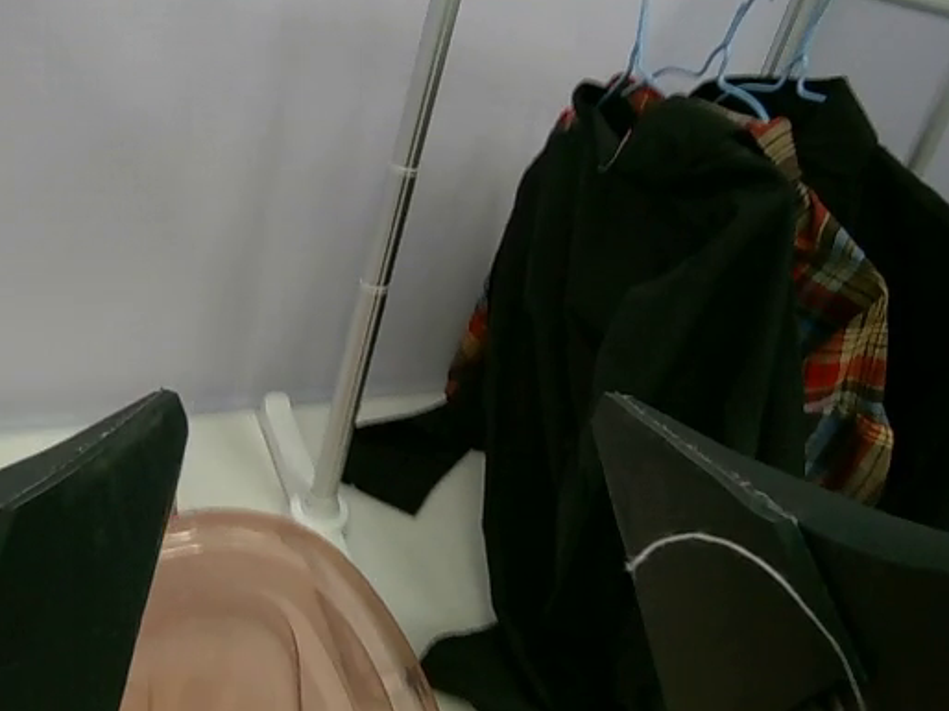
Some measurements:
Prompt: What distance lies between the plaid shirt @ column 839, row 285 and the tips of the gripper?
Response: Roughly 0.412 meters

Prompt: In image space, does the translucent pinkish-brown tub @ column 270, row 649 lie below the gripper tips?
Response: Yes

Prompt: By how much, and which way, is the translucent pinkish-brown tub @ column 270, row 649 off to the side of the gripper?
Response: Left 0.093 meters

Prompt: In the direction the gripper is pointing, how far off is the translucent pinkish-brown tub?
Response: Roughly 0.070 meters

